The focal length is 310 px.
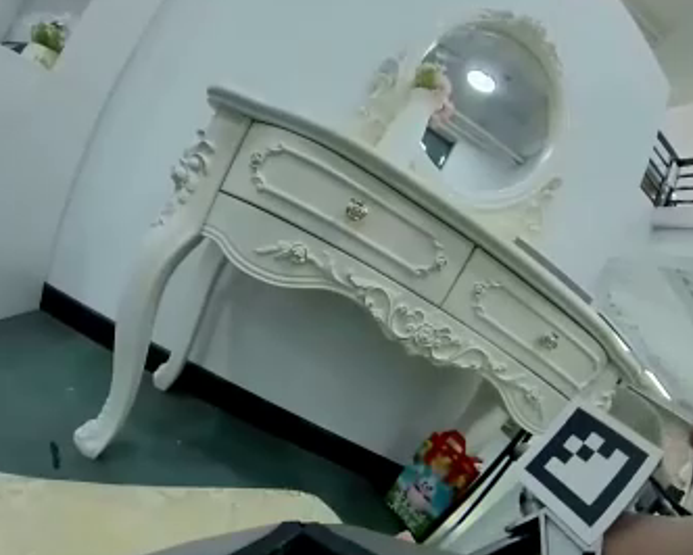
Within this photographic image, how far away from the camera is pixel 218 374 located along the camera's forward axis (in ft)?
3.029

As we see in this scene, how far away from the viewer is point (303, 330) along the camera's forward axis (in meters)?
0.952

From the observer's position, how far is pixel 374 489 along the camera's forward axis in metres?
0.938

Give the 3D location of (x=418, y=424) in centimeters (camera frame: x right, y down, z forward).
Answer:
(26.6, 49.9, 101.1)

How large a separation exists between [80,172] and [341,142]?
0.931 metres

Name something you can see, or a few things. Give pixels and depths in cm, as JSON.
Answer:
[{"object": "white ornate dressing table", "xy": [403, 245], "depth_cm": 50.7}]

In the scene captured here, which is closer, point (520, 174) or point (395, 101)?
point (395, 101)

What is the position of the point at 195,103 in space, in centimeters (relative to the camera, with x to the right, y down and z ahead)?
(-42.4, -54.5, 86.9)

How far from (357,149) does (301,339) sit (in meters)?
0.636

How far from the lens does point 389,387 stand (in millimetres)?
992

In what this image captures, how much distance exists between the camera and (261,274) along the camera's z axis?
1.564 ft

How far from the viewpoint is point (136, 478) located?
48.7 cm

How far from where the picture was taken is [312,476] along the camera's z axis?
0.833m

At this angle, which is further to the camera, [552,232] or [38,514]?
[552,232]

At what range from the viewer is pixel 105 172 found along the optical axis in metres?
0.847

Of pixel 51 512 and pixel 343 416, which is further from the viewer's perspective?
pixel 343 416

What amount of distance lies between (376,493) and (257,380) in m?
0.584

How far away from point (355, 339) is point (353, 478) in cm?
49.7
